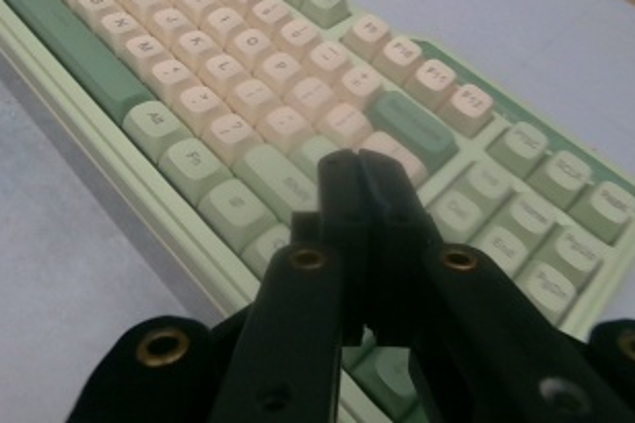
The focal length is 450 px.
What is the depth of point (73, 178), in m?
0.178
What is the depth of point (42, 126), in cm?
18.9
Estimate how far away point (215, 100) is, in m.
0.174
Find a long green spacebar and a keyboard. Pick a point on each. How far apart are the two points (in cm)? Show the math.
Long green spacebar: pixel (102, 75), depth ≈ 17.5 cm
Keyboard: pixel (215, 71), depth ≈ 18.3 cm
Difference across the image ≈ 4.3 cm
Depth difference = 18.3 − 17.5 = 0.8 cm
Straight-line distance = √(difference across the image² + depth difference²) = √(4.3² + 0.8²) = 4.4 cm
